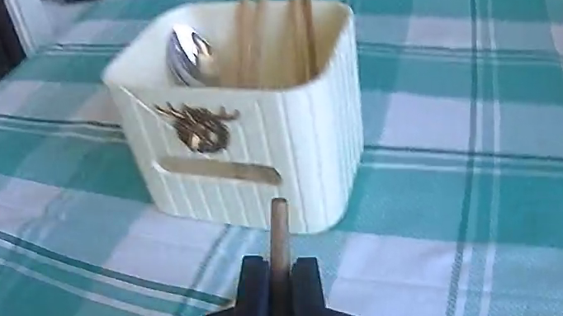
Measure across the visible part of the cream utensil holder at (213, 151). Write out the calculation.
Physical size ≈ 17.6 cm
Edge pixels: (229, 3), (235, 224)
Size in pixels = √((235 - 229)² + (224 - 3)²) = 221 px
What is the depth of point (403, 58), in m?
0.52
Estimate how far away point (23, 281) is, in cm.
35.8
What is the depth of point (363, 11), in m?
0.63
